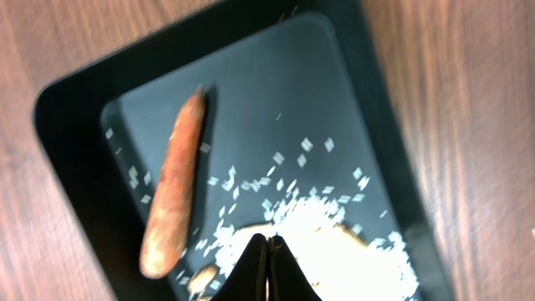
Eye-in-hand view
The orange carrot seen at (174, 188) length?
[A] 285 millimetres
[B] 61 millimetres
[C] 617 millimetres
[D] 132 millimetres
D
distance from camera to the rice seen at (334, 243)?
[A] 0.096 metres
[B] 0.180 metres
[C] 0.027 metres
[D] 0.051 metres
B
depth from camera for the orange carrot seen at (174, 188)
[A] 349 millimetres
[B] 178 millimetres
B
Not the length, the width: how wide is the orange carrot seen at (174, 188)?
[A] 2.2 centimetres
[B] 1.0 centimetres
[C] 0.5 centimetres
A
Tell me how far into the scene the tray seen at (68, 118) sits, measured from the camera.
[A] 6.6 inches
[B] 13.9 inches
A
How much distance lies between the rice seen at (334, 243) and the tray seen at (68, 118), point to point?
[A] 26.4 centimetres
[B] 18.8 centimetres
B
